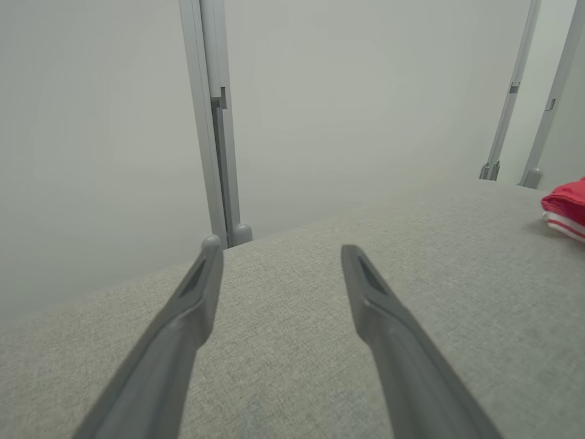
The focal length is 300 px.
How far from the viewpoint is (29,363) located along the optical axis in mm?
178

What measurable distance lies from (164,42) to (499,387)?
0.545 m

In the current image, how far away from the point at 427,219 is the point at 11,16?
1.844 ft

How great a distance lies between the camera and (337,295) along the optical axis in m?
0.233

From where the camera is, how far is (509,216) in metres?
0.392

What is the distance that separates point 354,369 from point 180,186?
448mm

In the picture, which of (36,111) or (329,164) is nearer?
(36,111)

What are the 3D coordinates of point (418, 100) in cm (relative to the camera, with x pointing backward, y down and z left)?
(-79.0, -31.4, -33.2)

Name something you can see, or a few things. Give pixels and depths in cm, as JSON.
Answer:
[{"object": "grey metal post", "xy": [222, 153], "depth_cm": 56.0}]

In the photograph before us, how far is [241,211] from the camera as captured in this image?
622 millimetres

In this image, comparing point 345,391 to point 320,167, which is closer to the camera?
point 345,391

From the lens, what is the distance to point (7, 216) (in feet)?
1.296

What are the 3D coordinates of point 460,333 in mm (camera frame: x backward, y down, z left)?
(-196, 77, -114)

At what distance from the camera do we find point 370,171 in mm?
791

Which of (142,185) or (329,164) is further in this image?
(329,164)

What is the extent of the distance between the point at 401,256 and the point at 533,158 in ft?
3.564

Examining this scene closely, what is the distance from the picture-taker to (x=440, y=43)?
2.491 ft

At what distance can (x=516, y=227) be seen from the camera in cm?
35.8
